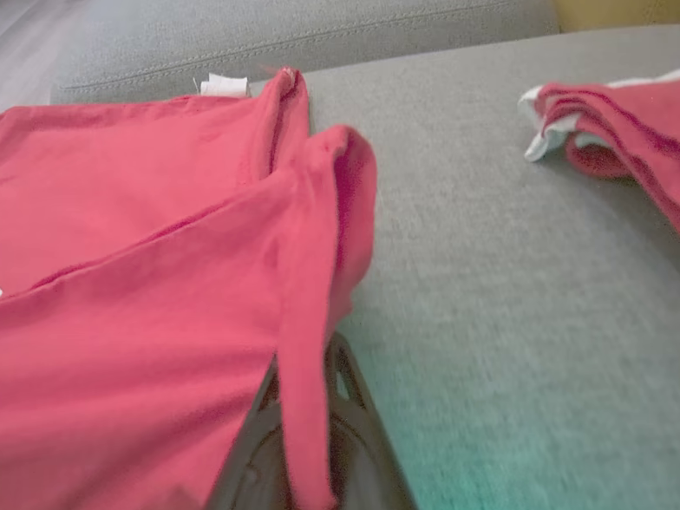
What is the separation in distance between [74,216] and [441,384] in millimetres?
164

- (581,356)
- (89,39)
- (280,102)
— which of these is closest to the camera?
(581,356)

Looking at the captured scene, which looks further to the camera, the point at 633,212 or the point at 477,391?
the point at 633,212

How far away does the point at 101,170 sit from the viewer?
203mm

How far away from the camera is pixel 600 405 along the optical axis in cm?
11.1

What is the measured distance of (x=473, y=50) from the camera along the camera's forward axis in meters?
0.30

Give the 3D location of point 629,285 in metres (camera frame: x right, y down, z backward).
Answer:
(0.089, 0.010, -0.136)

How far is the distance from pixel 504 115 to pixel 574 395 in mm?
144

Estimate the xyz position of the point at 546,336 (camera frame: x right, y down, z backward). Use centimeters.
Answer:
(5.9, 2.4, -12.5)

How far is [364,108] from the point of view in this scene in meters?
0.23

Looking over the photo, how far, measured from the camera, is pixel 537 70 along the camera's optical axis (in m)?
0.26

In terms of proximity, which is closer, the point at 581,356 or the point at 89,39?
the point at 581,356

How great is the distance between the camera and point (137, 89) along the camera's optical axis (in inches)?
16.75

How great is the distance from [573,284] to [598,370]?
0.03 metres

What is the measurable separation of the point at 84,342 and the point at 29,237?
7.9cm

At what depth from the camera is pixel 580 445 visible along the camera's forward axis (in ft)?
0.34

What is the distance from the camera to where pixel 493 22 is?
0.45 metres

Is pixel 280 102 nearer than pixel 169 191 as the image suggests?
No

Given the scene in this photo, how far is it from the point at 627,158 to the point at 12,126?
288 mm

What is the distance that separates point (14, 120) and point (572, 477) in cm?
30.2

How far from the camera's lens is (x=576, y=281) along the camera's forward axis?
0.14 meters

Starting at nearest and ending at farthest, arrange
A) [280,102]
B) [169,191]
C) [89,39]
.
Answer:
[169,191], [280,102], [89,39]

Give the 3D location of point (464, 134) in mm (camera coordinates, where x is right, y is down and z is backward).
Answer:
(55, -53, -203)
